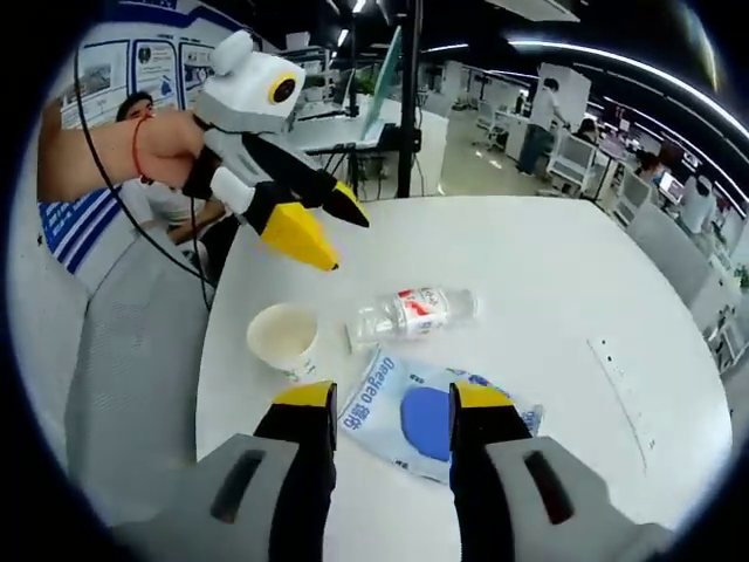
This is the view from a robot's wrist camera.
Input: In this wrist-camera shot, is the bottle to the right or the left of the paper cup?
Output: Right
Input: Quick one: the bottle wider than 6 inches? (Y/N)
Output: N
